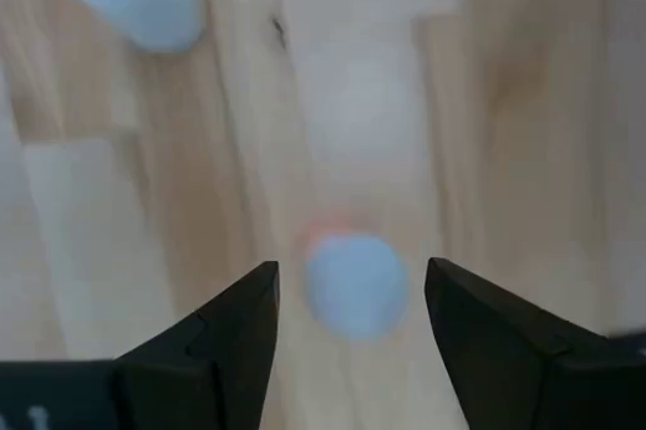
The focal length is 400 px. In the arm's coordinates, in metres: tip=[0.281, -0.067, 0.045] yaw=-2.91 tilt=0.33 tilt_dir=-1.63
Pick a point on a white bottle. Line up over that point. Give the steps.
White bottle: at (153, 9)
Where the gripper would land: (330, 250)
Offset right in the picture ~ -0.059 m
Offset up in the picture ~ 0.080 m
Picture right, in the arm's axes = (cos(yaw), sin(yaw)) = (cos(-2.91), sin(-2.91)) = (-0.973, -0.230)
Picture up, in the arm's axes = (-sin(yaw), cos(yaw)) = (0.230, -0.973)
Move = offset right * picture right + offset up * picture up = -0.059 * (-0.973, -0.230) + 0.080 * (0.230, -0.973) = (0.076, -0.064) m
Goal = tip + move = (0.281, -0.067) + (0.076, -0.064) = (0.357, -0.131) m
Distance to move = sqrt(0.076**2 + (-0.064)**2) = 0.099 m
Lined up to begin with (within 0.02 m)? 0.099 >= 0.02, so no
